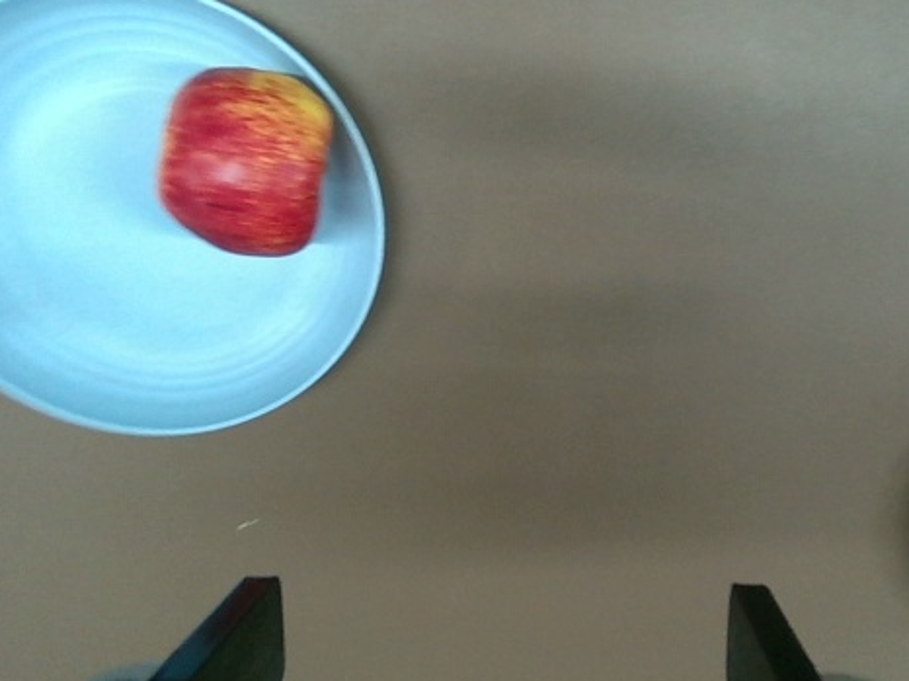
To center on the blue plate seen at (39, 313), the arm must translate left.
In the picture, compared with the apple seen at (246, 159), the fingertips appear lower.
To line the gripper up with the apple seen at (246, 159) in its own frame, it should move 10.3cm left and 11.8cm up.
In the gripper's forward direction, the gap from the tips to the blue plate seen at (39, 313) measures 18.4cm.
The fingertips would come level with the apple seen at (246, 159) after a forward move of 12.3cm.
